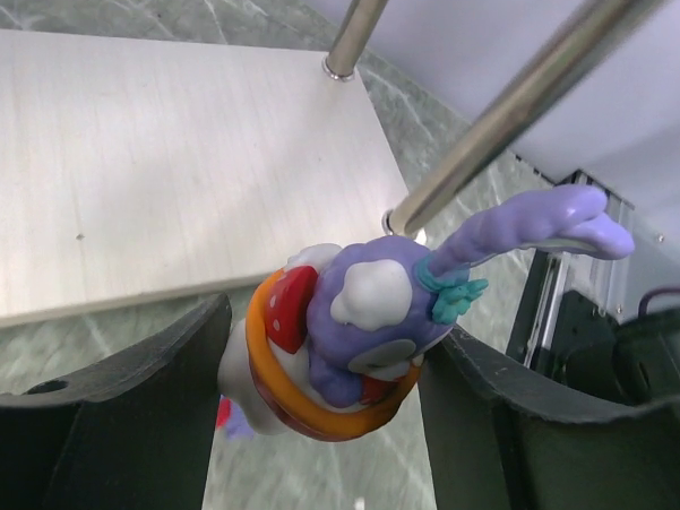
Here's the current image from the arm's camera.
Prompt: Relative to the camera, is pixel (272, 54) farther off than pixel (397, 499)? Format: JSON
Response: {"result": true}

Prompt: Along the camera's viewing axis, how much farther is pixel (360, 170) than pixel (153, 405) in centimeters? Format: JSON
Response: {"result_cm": 26.6}

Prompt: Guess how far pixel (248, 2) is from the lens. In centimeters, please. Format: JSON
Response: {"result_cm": 48.2}

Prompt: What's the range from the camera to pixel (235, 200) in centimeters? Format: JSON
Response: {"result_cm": 29.8}

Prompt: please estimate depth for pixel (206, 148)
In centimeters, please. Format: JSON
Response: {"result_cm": 30.7}

